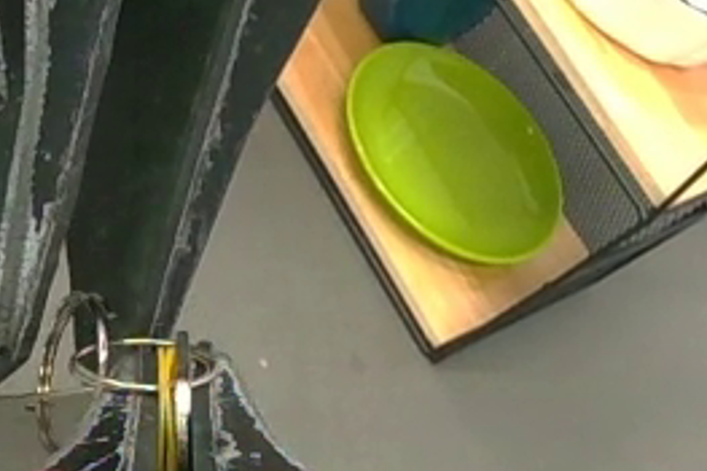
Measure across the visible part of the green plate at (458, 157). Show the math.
True size ≈ 14.9 cm
Edge pixels: (362, 61), (545, 244)
Size in pixels = √((545 − 362)² + (244 − 61)²) = 259 px
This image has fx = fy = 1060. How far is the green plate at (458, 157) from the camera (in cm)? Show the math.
Distance = focal length × true size ÷ size in pixels = 1060 × 14.9 ÷ 259 = 61.0 cm
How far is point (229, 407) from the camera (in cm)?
12.1
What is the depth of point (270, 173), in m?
0.584
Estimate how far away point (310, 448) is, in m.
0.509
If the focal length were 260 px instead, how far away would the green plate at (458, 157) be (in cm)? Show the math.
Distance = focal length × true size ÷ size in pixels = 260 × 14.9 ÷ 259 = 15.0 cm
